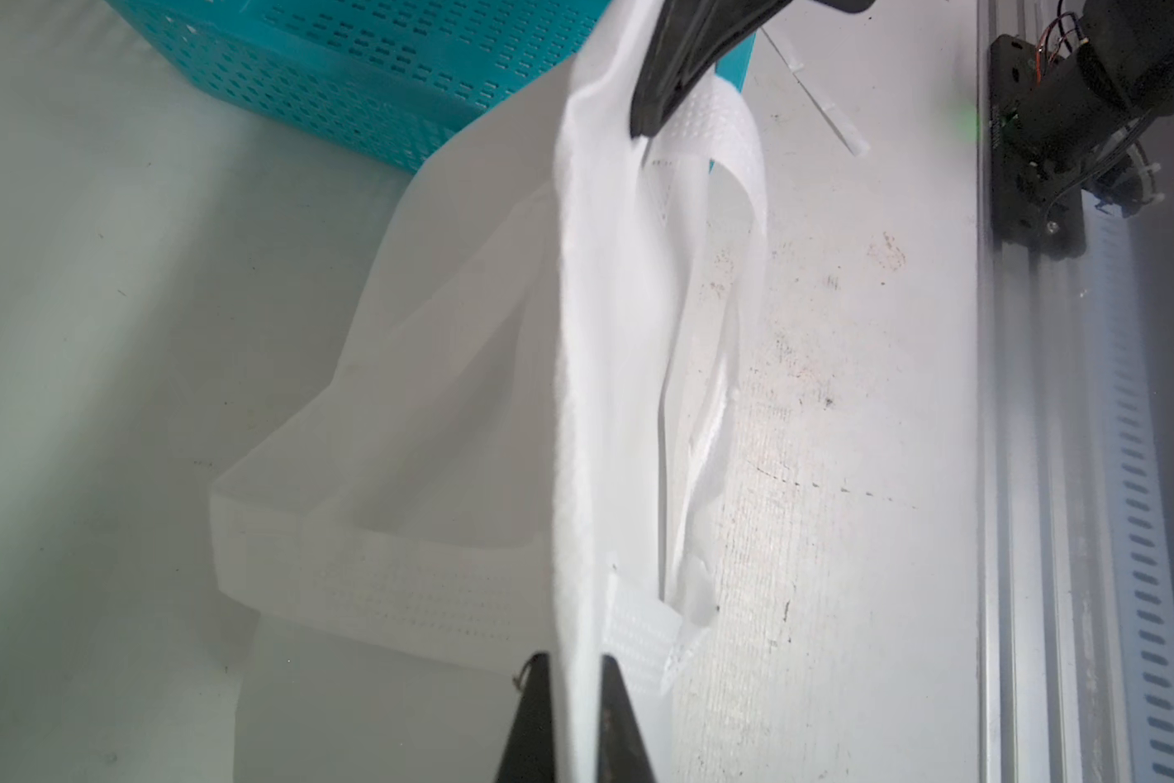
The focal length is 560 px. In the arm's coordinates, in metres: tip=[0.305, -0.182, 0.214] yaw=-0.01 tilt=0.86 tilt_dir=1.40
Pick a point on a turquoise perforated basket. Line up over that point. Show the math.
Turquoise perforated basket: at (362, 5)
Where the gripper would land: (508, 630)
Error right in the picture: about -0.119 m
Error up in the picture: about 0.379 m
Picture right, in the arm's axes = (cos(yaw), sin(yaw)) = (cos(-0.01), sin(-0.01)) = (1.000, -0.010)
Picture up, in the arm's axes = (-sin(yaw), cos(yaw)) = (0.010, 1.000)
Move = error right * picture right + error up * picture up = -0.119 * (1.000, -0.010) + 0.379 * (0.010, 1.000) = (-0.115, 0.380) m
Goal = tip + move = (0.305, -0.182) + (-0.115, 0.380) = (0.190, 0.198) m
Length of the move = sqrt((-0.115)^2 + 0.380^2) = 0.397 m
Lined up before moving (within 0.02 m)? 0.397 >= 0.02, so no
